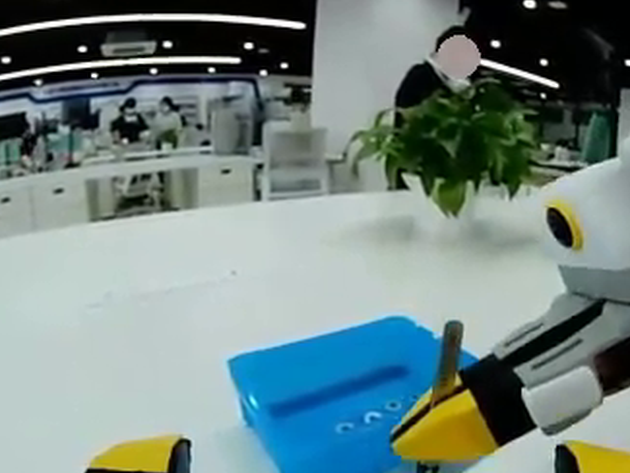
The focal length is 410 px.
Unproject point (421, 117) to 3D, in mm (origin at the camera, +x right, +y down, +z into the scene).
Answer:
(204, -236, 760)

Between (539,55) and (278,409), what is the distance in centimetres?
522.6

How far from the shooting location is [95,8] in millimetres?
3739

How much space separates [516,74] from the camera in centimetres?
429.6

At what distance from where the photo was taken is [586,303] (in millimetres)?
175

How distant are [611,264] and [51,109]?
5958mm

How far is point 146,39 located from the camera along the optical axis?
4.635 m

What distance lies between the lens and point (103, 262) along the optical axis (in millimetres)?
685

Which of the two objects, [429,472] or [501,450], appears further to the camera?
[501,450]

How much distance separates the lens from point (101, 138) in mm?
4732

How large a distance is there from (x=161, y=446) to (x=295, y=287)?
478mm

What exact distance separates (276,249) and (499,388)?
62.3 centimetres

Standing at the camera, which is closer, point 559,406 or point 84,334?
point 559,406

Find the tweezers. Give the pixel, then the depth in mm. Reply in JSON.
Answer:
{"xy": [450, 357], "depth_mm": 177}

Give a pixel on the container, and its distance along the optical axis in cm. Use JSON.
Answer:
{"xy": [338, 400], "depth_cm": 32.0}

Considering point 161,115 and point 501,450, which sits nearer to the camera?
point 501,450

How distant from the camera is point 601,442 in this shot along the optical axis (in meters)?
0.231

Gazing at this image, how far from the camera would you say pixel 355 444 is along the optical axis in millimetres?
218

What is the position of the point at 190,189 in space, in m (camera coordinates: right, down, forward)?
(-0.936, -0.353, 2.960)
